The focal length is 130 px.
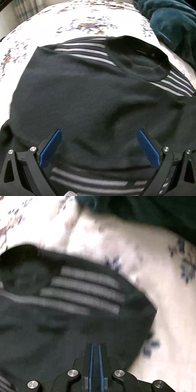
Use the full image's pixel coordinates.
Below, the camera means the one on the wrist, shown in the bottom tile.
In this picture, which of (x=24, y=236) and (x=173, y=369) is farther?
(x=24, y=236)

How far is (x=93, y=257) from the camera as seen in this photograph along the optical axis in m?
0.228

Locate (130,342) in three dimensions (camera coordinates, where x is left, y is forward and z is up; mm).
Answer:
(-43, 159, -63)

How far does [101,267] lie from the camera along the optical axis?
19.6 cm

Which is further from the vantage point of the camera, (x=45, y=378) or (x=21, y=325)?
(x=21, y=325)

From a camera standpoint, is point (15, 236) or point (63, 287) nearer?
point (63, 287)

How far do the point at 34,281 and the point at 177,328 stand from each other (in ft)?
0.829

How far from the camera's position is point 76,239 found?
24.7 cm

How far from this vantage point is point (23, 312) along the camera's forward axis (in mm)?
189

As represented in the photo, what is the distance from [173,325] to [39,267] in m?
0.247

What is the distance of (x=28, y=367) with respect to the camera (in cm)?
14.4

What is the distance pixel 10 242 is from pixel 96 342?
348mm

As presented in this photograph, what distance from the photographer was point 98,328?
165 millimetres

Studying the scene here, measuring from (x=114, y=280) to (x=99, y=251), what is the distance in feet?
0.241

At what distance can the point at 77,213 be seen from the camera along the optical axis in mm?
266

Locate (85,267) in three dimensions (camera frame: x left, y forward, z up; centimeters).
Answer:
(2.0, 19.6, 4.1)

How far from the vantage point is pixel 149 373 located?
170 mm
